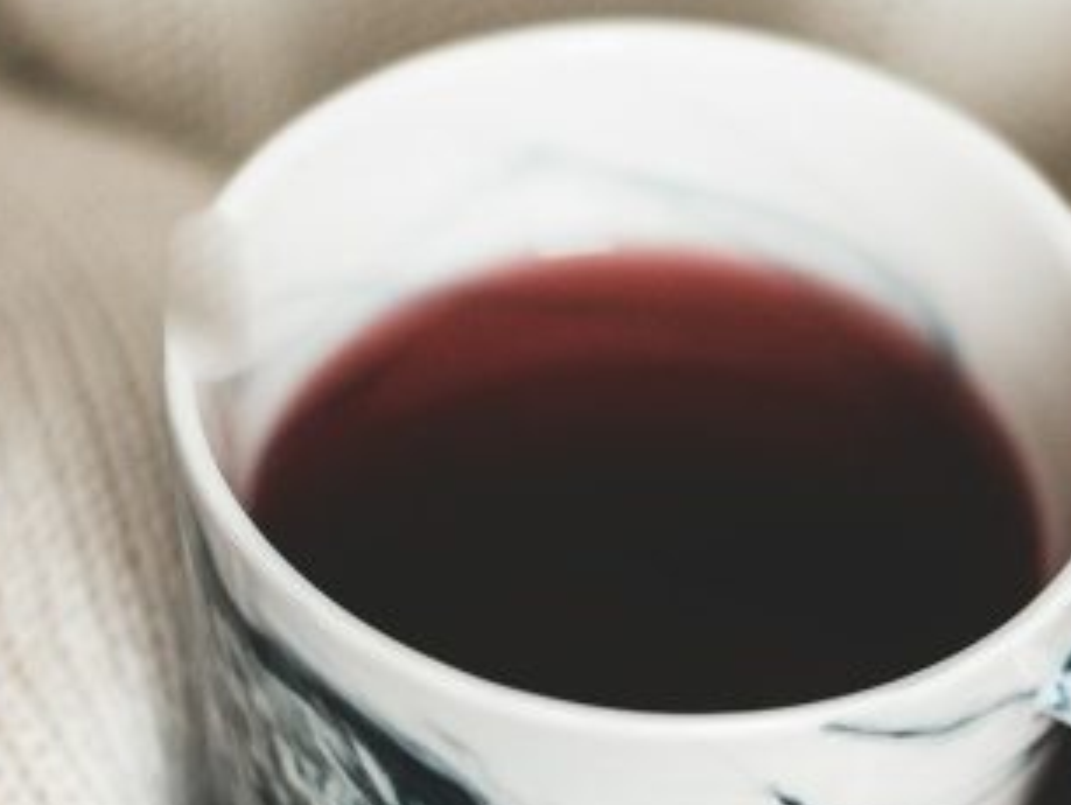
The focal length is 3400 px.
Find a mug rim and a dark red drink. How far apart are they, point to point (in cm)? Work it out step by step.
Mug rim: pixel (631, 719), depth ≈ 27.1 cm
Dark red drink: pixel (656, 484), depth ≈ 32.4 cm
Offset across the image ≈ 2.2 cm
Depth offset = 32.4 - 27.1 = 5.3 cm
Straight-line distance = sqrt(offset across the image^2 + depth offset^2) = sqrt(2.2^2 + 5.3^2) = 5.7 cm
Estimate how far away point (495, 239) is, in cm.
33.4
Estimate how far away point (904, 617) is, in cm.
31.4
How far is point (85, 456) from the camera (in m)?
0.35
